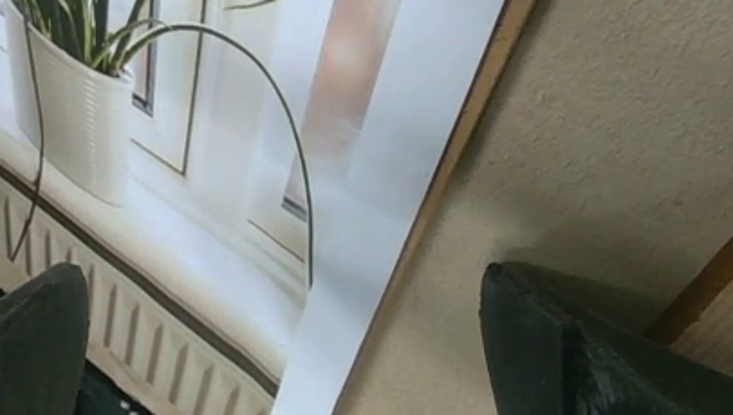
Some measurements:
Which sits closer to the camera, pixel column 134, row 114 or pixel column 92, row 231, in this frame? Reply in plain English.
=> Pixel column 134, row 114.
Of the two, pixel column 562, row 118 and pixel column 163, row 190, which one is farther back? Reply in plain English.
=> It would be pixel column 163, row 190.
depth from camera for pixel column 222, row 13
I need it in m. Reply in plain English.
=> Somewhere near 0.155m.
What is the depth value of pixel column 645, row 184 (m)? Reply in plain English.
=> Estimated at 0.127m.
